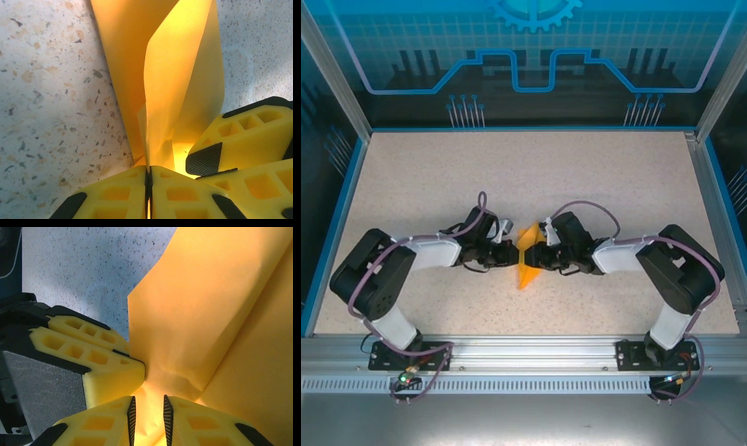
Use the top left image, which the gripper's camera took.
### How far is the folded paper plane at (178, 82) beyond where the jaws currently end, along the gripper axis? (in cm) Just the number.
4

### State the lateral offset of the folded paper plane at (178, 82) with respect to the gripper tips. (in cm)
2 to the right

